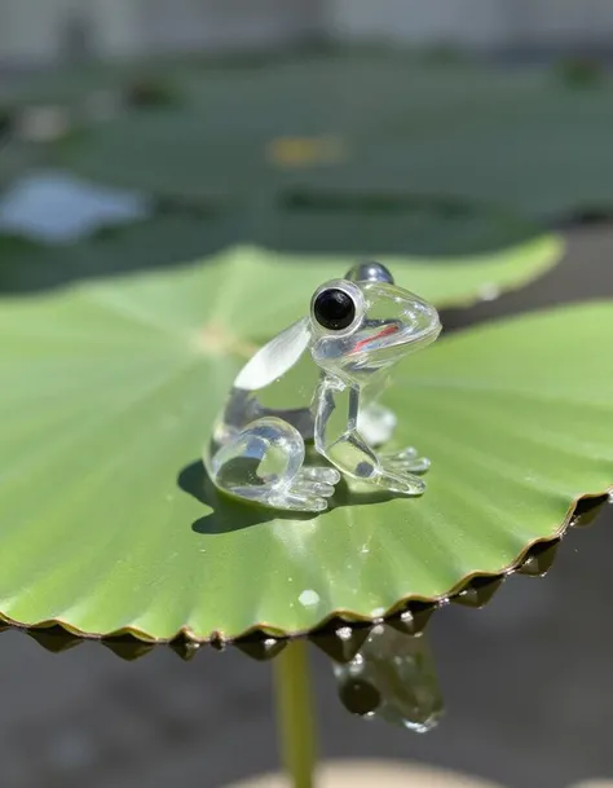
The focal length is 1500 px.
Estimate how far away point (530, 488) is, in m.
0.182
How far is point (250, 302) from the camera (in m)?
0.262
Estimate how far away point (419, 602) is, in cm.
16.7
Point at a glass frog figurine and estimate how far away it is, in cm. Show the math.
Location: (323, 397)
Edge pixels: (251, 501), (401, 289)
Size in the image = √((401 - 251)² + (501 - 289)²) = 260 px
Actual size ≈ 3.2 cm
Depth = focal length × actual size / size in the image = 1500 × 3.2 / 260 = 18.5 cm
